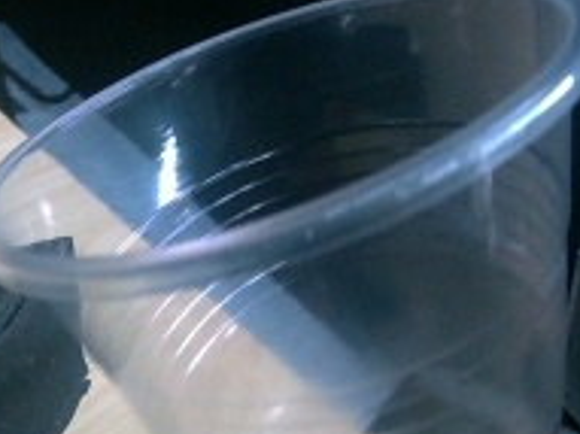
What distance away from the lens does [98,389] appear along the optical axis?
0.948 feet

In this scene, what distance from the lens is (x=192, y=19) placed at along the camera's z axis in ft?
3.82

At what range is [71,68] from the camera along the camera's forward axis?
1314 mm

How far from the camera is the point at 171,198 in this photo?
125mm

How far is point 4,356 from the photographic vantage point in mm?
70

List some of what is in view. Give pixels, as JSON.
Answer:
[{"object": "cup", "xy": [332, 320]}]

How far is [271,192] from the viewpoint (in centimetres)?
12.9

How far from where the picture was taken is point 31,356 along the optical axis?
78mm

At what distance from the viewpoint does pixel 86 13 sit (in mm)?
1265
